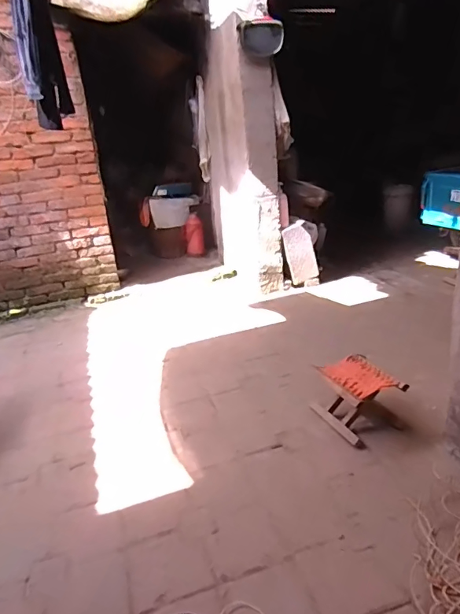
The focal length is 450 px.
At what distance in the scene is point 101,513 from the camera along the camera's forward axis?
1378 millimetres

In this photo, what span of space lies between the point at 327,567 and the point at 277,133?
2.393m

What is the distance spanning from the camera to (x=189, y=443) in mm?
1656

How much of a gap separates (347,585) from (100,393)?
1.362m

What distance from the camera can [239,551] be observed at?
119.8 centimetres

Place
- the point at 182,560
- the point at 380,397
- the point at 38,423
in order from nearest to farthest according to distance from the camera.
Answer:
the point at 182,560 < the point at 380,397 < the point at 38,423

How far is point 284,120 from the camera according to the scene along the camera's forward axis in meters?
2.741

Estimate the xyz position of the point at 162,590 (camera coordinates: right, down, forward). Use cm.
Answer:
(-16.8, 70.7, 111.0)

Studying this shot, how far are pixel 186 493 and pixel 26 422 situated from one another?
2.986ft

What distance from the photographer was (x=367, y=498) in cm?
134.1

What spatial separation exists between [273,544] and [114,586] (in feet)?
1.389

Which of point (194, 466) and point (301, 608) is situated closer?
point (301, 608)

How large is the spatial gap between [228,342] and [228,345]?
47 mm

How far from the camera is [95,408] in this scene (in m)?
1.955

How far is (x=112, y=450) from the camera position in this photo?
5.414 feet

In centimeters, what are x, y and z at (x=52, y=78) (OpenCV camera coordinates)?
(-68.1, -87.5, 171.5)

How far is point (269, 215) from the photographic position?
290.3 cm

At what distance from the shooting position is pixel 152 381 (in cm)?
222.1

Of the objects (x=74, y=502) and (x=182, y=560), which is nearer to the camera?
(x=182, y=560)

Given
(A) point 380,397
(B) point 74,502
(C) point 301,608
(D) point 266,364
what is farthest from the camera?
(D) point 266,364

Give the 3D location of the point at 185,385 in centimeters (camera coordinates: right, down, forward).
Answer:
(-20.0, 35.7, 203.0)

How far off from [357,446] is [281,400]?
0.406m

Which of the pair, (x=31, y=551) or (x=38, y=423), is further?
(x=38, y=423)
